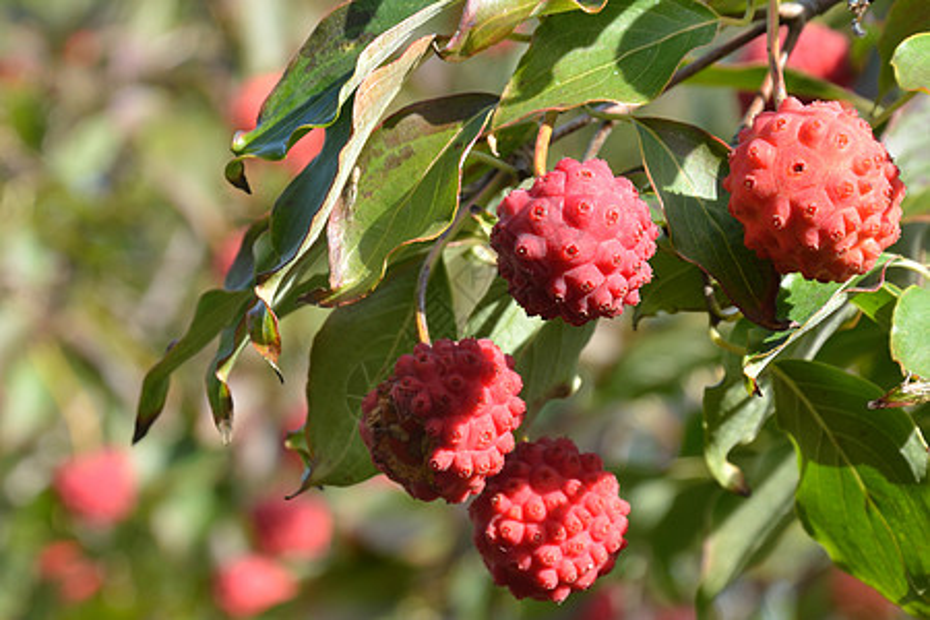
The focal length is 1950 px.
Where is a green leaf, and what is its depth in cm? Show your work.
Location: (331, 172)
Edges: (259, 296), (428, 36)
Span in the image = sqrt((428 - 259)^2 + (296 - 36)^2) = 310 px
Physical span ≈ 4.1 cm
Depth = focal length * physical span / span in the image = 1950 * 4.1 / 310 = 25.8 cm
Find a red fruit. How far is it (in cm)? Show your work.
Location: (815, 191)
Edges: (759, 114), (873, 265)
Span in the image = sqrt((873 - 759)^2 + (265 - 114)^2) = 189 px
Physical span ≈ 2.4 cm
Depth = focal length * physical span / span in the image = 1950 * 2.4 / 189 = 24.8 cm
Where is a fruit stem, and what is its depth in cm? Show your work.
Location: (445, 240)
Edges: (418, 339), (499, 170)
Span in the image = sqrt((499 - 418)^2 + (339 - 170)^2) = 187 px
Physical span ≈ 2.7 cm
Depth = focal length * physical span / span in the image = 1950 * 2.7 / 187 = 28.2 cm
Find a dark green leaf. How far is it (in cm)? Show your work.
Location: (360, 370)
Edges: (306, 484), (412, 261)
Span in the image = sqrt((412 - 306)^2 + (484 - 261)^2) = 247 px
Physical span ≈ 3.7 cm
Depth = focal length * physical span / span in the image = 1950 * 3.7 / 247 = 29.2 cm
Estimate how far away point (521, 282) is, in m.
0.25
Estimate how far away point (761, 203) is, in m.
0.25
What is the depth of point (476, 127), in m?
0.27
